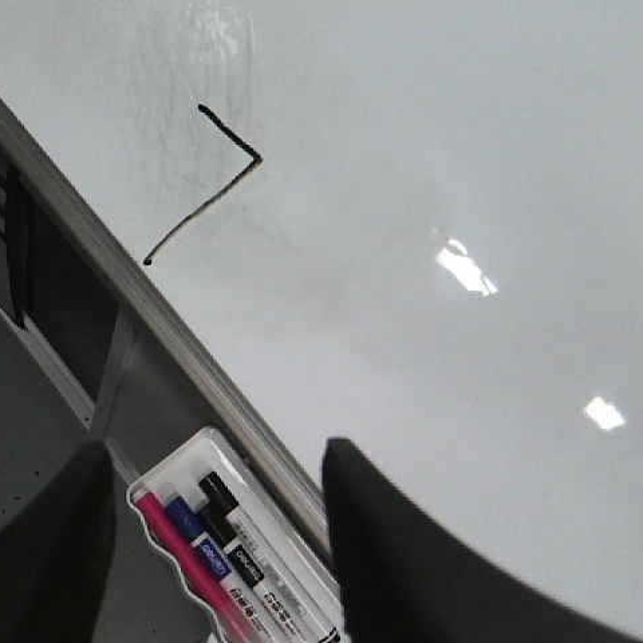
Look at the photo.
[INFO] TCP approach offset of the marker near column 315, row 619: 25.0 centimeters.
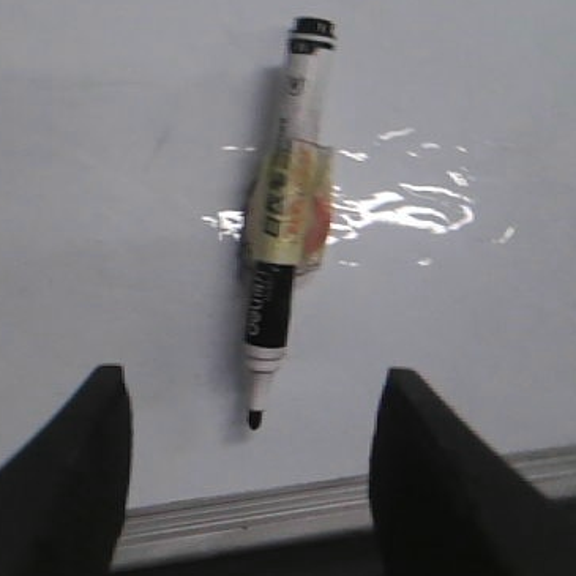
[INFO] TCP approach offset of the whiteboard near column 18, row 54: 16.7 centimeters.
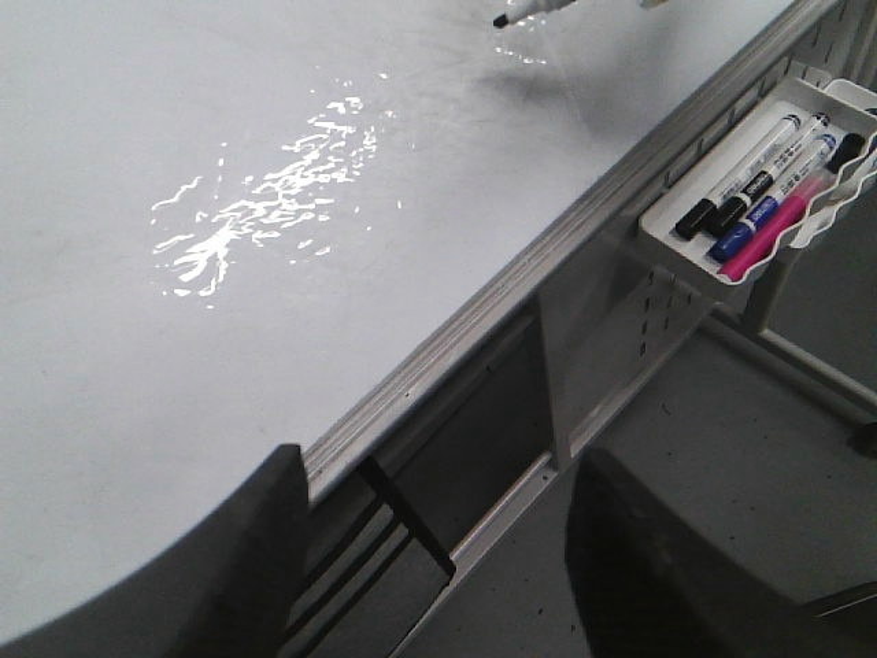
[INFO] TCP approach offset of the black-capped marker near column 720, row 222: 38.7 centimeters.
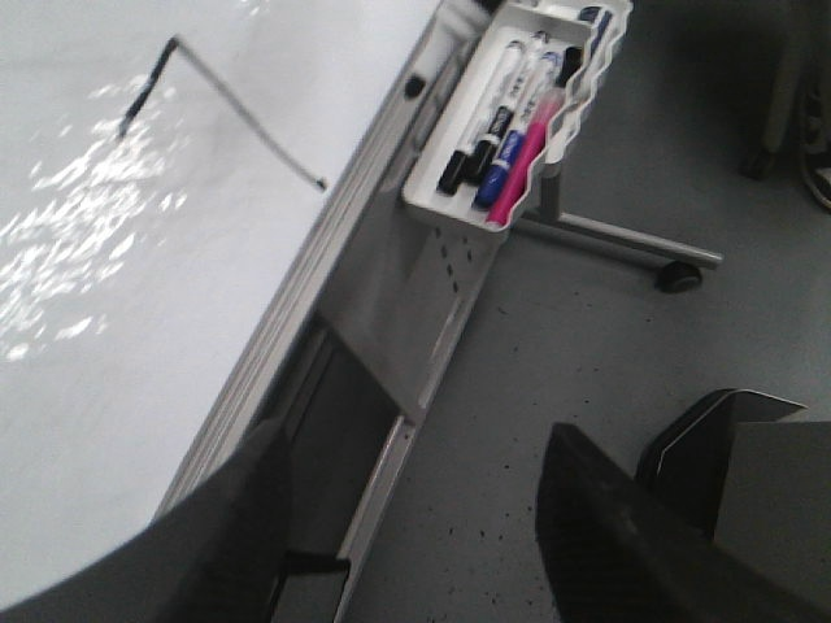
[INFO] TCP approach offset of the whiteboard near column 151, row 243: 15.4 centimeters.
